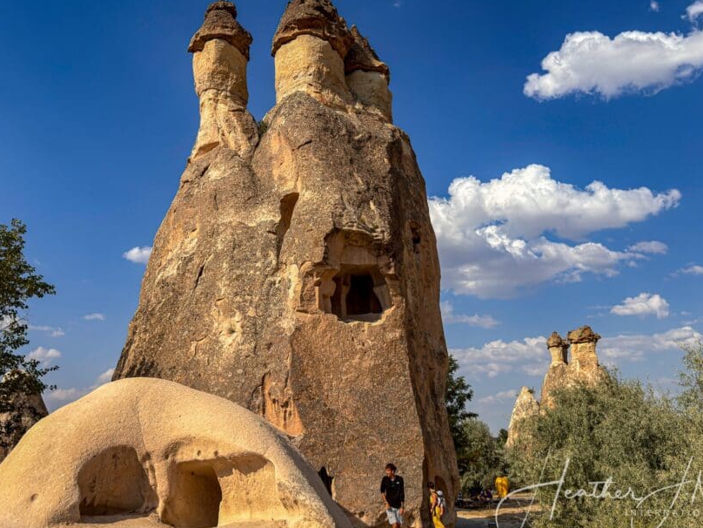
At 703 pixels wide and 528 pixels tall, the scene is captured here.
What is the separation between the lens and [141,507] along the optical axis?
11175mm

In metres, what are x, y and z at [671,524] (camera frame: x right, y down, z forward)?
(5.59, 4.55, 12.01)

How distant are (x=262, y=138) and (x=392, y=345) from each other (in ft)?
25.4

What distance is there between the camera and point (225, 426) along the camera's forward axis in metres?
11.1

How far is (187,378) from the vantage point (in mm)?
16566

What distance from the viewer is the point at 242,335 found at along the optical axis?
16.4 m

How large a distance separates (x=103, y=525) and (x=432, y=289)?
39.5ft

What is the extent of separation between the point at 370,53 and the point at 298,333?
11612 mm

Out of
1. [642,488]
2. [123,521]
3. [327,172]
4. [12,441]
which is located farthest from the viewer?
[12,441]

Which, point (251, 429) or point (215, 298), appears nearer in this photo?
point (251, 429)

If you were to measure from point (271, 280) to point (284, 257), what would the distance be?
0.66 metres

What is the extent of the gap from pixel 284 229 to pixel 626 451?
32.9ft

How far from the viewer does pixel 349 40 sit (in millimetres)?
22320

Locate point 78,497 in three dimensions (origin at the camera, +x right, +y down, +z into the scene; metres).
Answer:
(-4.25, 3.63, 10.26)

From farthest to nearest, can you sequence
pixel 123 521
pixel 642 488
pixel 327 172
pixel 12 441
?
1. pixel 12 441
2. pixel 327 172
3. pixel 642 488
4. pixel 123 521

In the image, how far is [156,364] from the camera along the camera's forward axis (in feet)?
57.0

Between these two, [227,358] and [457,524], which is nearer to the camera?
[227,358]

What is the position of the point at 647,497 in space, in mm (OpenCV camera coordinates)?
(5944, 4696, 13764)

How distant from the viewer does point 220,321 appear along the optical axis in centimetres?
1688

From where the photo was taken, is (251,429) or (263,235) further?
(263,235)

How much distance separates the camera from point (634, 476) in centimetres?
1495

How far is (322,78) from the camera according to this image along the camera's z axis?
2024 cm

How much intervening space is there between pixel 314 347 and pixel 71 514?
6866 millimetres
